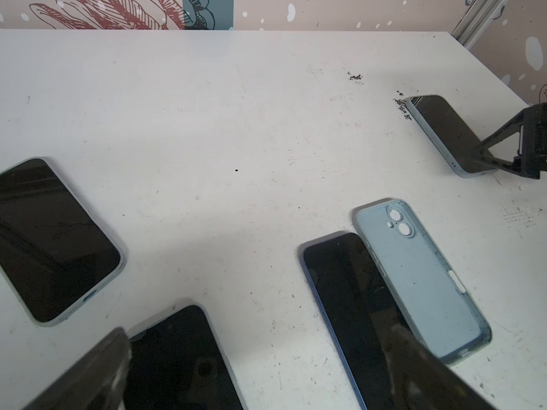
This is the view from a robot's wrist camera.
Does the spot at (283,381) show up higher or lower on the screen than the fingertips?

Lower.

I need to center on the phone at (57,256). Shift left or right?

Left.

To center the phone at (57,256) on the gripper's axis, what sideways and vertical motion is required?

Left: 16.6 cm, down: 5.7 cm.

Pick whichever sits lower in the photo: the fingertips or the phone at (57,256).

The fingertips.

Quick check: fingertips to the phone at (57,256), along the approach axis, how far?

11.0 cm.

